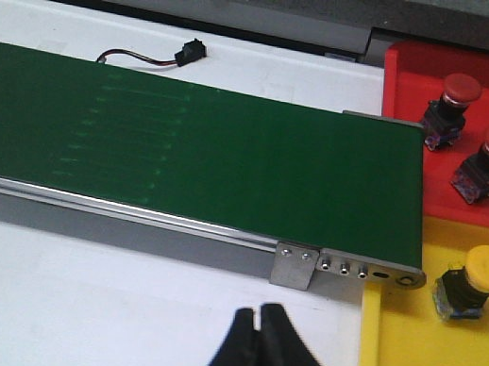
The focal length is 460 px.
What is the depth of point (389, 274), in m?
0.350
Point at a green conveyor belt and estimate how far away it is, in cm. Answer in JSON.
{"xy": [310, 176], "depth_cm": 38.7}
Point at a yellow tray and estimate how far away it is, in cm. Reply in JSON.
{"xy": [406, 341], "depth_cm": 38.5}
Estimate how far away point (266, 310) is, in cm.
10.8
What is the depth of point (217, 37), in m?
0.590
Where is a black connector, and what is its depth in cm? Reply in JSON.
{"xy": [194, 51], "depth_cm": 55.8}
